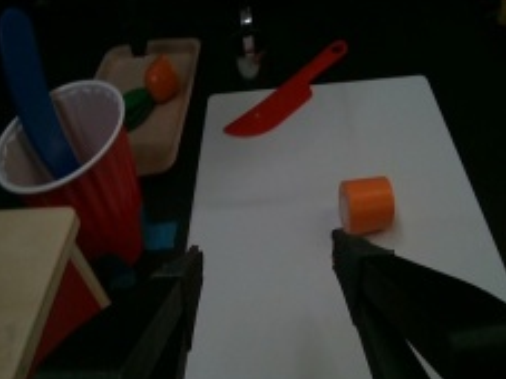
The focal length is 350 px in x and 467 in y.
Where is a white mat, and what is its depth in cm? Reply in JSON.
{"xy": [310, 335], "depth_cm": 27.6}
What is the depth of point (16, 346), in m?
0.171
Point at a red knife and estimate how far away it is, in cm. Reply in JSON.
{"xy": [284, 94], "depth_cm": 42.8}
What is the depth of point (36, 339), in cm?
18.0
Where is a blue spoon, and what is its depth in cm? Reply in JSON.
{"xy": [25, 67], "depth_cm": 26.6}
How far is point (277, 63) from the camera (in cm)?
46.7
